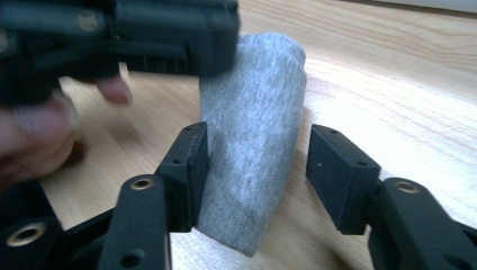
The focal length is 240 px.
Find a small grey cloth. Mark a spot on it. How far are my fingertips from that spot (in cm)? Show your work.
Where the fingertips would meet: at (257, 153), depth ≈ 11.2 cm
Small grey cloth: at (251, 97), depth ≈ 9.3 cm
Ahead = object depth − fingertip depth = 9.3 − 11.2 = -1.9 cm
Right of the fingertips ≈ -0.4 cm
Down from the fingertips ≈ -2.3 cm
Straight-line distance = √(ahead² + right² + down²) = √((-1.9)² + (-0.4)² + (-2.3)²) = 3.0 cm
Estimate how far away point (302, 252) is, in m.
0.097
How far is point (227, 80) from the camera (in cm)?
9.7
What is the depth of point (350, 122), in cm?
11.4
